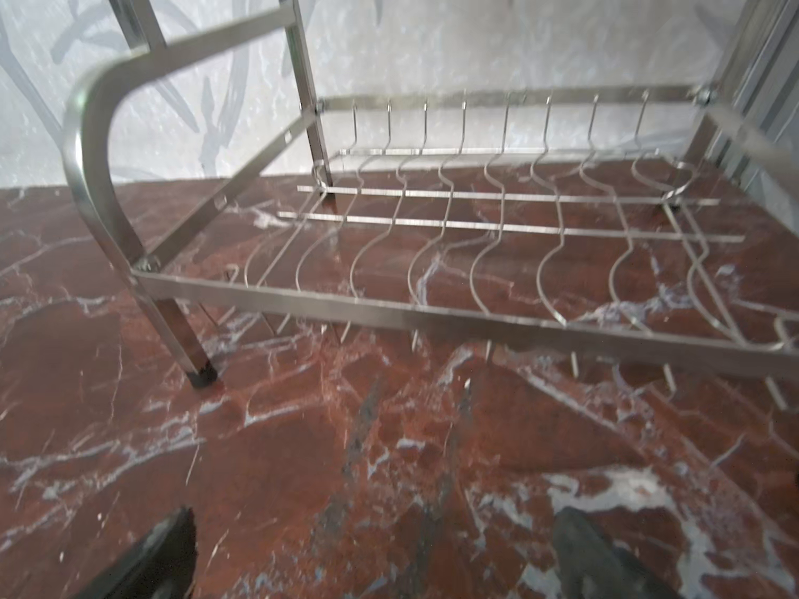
Operator: Can you see if the rack at <416, 318> is left of the fingertips? Answer yes or no.
Robot: No.
Operator: How much approach distance remains between the fingertips and the rack at <416, 318> (cm)? Number only.
Robot: 6
Operator: How far above or below the gripper's pointing line is the rack at <416, 318> in the wrist camera image (cm)? Number only. Count down as positive.
Robot: -3
